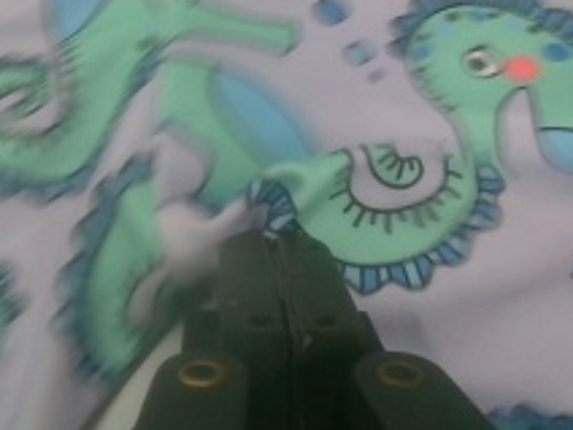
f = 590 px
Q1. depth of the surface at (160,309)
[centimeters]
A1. 9.9 cm

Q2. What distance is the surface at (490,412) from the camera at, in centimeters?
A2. 12.3 cm

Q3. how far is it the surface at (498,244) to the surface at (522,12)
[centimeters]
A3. 7.0 cm

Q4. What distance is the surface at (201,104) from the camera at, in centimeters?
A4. 13.8 cm

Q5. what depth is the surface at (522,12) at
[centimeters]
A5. 16.5 cm

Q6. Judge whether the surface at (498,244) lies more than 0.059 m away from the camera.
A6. Yes

